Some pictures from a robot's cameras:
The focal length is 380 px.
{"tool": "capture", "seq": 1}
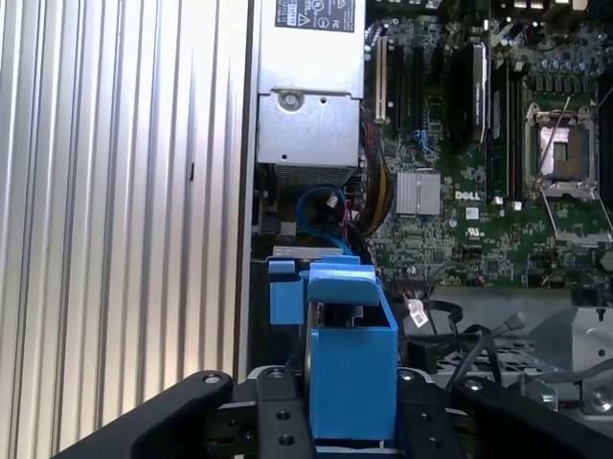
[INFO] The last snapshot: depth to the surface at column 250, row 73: 0.230m
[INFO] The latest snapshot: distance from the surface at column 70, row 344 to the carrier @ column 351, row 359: 0.383m
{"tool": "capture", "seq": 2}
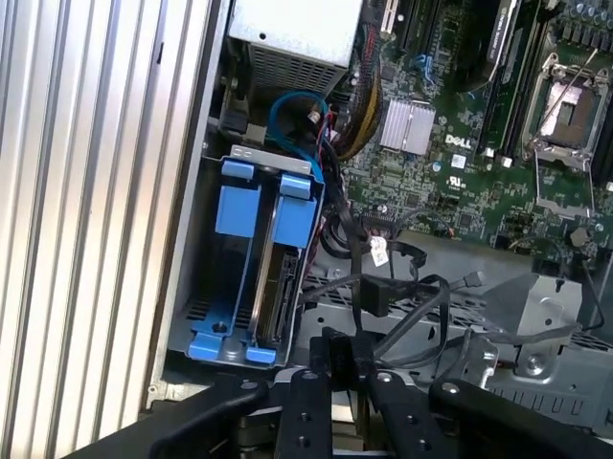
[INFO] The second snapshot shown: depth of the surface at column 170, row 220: 0.363m
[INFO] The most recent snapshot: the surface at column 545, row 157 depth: 0.357m
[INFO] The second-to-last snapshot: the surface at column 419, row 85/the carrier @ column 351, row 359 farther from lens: The surface at column 419, row 85
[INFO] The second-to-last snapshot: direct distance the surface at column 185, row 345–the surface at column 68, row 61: 0.322m
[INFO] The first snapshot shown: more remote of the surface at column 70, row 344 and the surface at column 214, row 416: The surface at column 70, row 344
